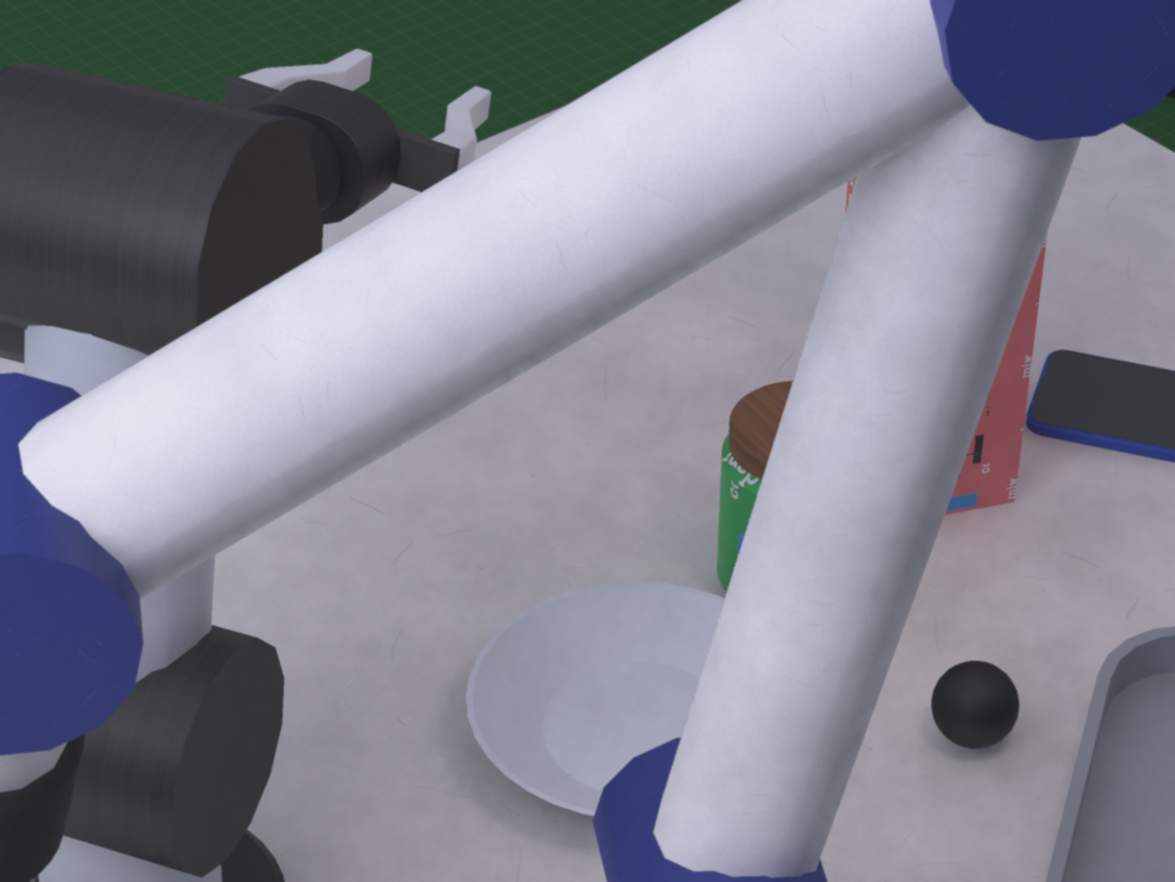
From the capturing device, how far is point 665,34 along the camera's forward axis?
9.883 feet

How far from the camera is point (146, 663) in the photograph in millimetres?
1107

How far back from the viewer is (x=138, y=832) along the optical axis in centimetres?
110.9

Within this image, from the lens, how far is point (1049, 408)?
152.8cm

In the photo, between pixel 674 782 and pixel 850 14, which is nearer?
pixel 850 14

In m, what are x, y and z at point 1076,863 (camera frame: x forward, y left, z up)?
(1.282, -0.213, -0.184)

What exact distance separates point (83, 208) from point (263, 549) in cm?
44.9

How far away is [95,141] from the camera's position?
102.7 cm

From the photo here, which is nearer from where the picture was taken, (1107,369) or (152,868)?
(152,868)

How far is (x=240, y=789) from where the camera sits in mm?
1158

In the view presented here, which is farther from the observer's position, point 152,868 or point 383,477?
point 383,477

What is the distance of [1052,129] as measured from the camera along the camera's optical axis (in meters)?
0.805

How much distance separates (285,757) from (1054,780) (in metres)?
0.347

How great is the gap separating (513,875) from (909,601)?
394 millimetres

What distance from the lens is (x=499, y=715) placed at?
4.380 feet

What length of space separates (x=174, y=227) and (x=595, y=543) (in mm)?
482

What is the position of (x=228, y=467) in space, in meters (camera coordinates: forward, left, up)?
(0.814, 0.099, -0.007)
